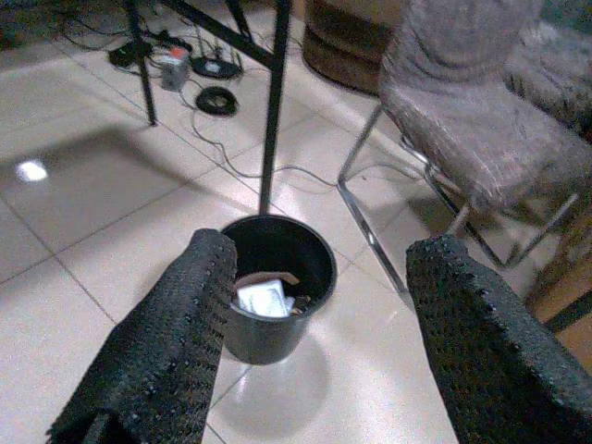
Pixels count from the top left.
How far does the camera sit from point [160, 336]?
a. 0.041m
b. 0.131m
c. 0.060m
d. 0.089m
c. 0.060m

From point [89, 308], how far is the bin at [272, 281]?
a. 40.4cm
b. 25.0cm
a. 40.4cm

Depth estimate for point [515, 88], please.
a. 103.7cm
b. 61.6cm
a. 103.7cm

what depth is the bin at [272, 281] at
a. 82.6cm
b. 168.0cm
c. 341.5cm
a. 82.6cm

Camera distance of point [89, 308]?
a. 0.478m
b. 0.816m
b. 0.816m

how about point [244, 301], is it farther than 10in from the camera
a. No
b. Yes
b. Yes

